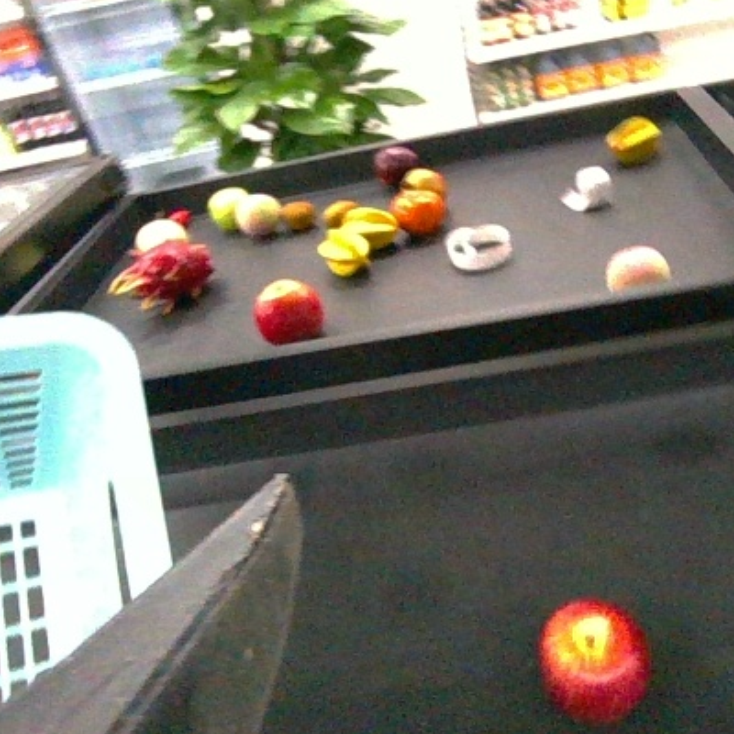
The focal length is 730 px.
The real width of the tape roll at x=478, y=250 is roughly 103 millimetres.
The direct distance between the red apple at x=595, y=656 and the tape roll at x=478, y=250 works out to 691 millimetres.
Along the camera's viewing axis, the tape roll at x=478, y=250 is 1099 millimetres out.
